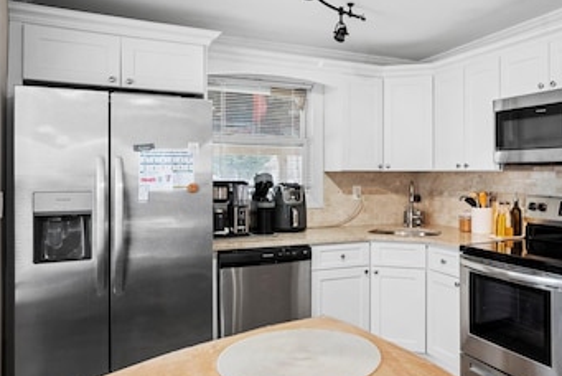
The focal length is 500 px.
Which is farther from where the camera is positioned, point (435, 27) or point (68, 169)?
point (435, 27)

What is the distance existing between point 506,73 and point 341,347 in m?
2.55

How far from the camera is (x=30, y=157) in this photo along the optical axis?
8.90 ft

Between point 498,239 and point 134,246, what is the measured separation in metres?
2.31

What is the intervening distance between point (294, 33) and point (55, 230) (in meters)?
2.05

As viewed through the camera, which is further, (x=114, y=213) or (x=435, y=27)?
(x=435, y=27)

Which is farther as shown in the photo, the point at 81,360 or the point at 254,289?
the point at 254,289

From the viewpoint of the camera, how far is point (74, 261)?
2.79 meters

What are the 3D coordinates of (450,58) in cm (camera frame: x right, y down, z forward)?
(129, -98, 362)

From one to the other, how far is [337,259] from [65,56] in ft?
6.93

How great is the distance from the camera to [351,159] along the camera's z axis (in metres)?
4.05

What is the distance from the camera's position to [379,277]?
11.9 feet

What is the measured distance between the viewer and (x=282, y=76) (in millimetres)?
3922

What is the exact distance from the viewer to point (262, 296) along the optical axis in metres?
3.34

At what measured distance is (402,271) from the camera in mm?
3544

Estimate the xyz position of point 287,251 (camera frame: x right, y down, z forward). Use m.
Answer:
(0.06, 0.42, 3.41)

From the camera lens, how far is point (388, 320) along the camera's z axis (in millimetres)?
3599

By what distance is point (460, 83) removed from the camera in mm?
3563

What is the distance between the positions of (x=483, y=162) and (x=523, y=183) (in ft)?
1.12

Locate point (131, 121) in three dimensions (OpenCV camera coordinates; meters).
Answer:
(-0.79, -0.37, 2.87)

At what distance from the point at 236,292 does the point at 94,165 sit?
1137mm
